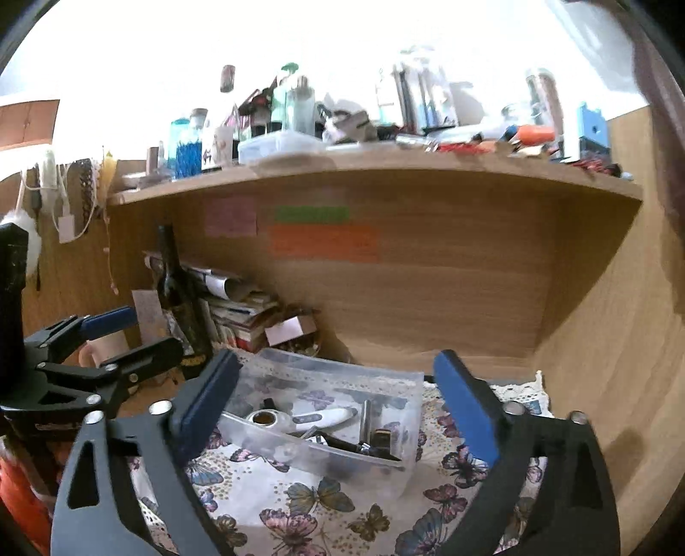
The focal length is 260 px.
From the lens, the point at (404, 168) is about 19.2 centimetres away.
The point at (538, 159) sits 14.9 centimetres from the camera.
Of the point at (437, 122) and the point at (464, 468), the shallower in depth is the point at (464, 468).
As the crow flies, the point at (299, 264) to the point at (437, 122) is 34.2 centimetres.
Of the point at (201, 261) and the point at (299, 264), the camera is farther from the point at (201, 261).
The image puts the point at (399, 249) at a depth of 42.4 centimetres.
